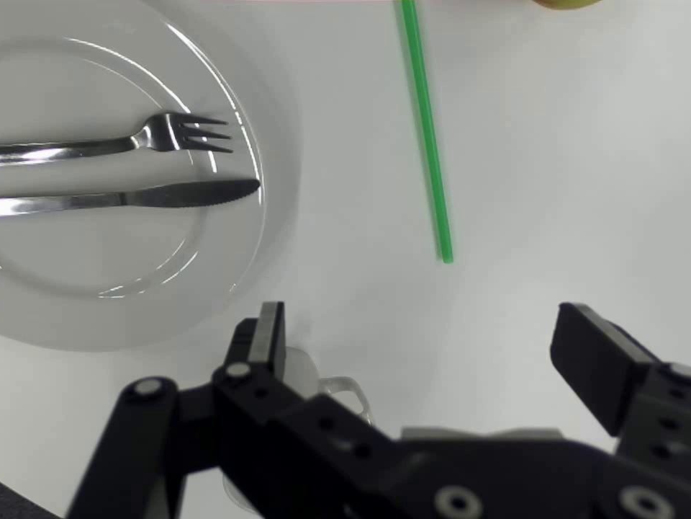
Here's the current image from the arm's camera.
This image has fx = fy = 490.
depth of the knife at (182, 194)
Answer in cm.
32.0cm
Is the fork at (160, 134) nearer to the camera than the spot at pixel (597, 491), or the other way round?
the spot at pixel (597, 491)
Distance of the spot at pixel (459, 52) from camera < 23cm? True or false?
false
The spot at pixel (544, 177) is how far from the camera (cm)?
38.0cm
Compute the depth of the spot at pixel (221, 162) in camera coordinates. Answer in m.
0.316m
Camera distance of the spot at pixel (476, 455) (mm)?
85mm
